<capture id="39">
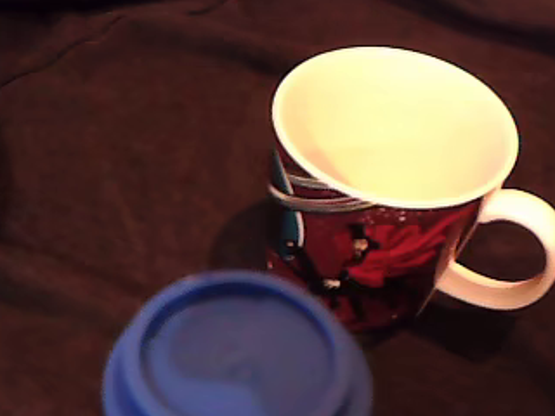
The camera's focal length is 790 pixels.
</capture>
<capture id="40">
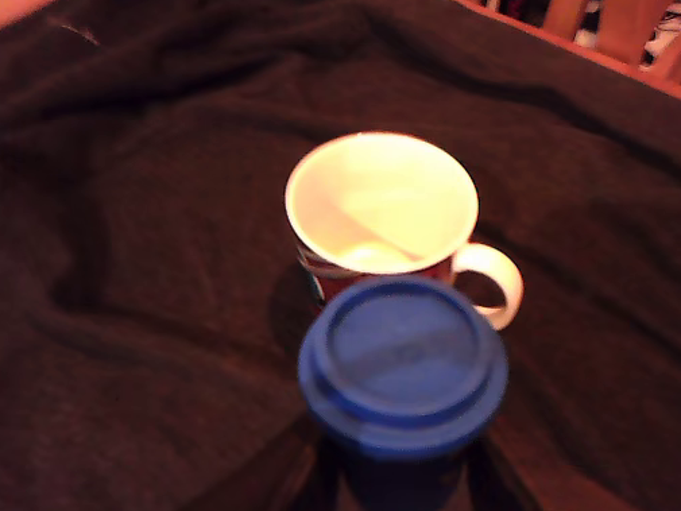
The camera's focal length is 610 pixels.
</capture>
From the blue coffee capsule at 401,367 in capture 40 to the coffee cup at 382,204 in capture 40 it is 7.9 inches.
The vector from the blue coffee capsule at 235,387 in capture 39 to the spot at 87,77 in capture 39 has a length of 13.3 inches.
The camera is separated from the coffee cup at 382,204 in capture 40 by 11.3 inches.
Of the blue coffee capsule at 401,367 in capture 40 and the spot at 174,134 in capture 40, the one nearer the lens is the blue coffee capsule at 401,367 in capture 40.
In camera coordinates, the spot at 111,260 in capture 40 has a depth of 13.9 inches.
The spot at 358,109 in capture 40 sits 16.6 inches from the camera.
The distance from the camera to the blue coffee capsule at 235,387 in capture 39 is 3.5 inches.
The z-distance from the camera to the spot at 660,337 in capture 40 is 12.0 inches.
